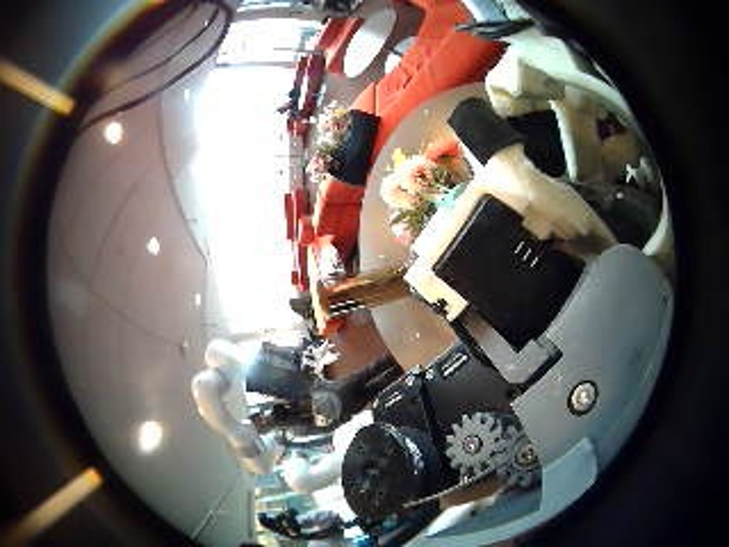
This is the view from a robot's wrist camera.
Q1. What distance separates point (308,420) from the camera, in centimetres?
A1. 29.2cm

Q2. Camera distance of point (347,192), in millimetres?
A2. 1508mm

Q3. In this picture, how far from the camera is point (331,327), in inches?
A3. 122.1in

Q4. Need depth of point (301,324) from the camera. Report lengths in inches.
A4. 201.3in

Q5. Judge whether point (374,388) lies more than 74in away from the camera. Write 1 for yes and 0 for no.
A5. 0

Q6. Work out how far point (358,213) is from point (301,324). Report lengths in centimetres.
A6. 441.3cm

